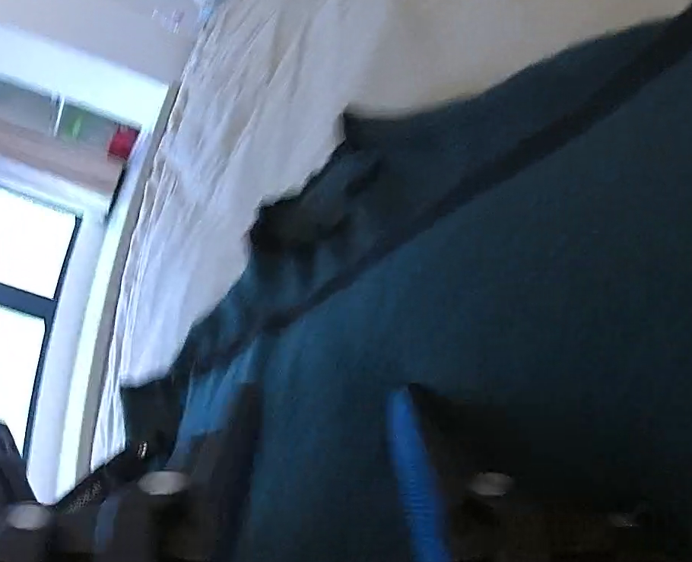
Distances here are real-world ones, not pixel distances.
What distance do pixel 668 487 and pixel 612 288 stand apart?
45 mm

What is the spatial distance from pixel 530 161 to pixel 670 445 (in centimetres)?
8.3

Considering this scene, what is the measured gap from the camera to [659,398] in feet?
0.256

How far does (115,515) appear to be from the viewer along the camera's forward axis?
0.067 meters

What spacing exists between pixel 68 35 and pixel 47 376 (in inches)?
67.93

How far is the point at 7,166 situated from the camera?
2069 millimetres

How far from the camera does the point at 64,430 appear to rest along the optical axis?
202.8 centimetres

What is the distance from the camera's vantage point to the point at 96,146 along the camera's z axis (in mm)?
2372

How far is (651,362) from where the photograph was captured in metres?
0.082

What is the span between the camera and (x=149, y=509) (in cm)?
7.0

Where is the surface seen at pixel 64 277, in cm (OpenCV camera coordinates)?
(-158.9, -1.4, 232.0)

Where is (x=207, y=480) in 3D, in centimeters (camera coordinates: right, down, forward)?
(-2.6, 3.8, 8.2)

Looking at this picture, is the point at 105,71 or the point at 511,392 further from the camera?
the point at 105,71

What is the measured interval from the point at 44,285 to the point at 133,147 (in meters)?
0.943

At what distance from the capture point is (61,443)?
1.998 meters

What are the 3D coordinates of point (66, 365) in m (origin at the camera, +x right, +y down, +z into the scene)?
(-1.487, 0.456, 2.167)

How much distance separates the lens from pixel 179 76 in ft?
6.388

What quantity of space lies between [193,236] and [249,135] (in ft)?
0.404

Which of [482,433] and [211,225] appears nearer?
[482,433]

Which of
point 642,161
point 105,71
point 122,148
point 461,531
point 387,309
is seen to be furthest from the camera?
point 122,148

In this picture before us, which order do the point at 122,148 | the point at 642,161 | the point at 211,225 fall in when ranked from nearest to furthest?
1. the point at 642,161
2. the point at 211,225
3. the point at 122,148

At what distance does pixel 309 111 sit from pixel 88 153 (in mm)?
2560
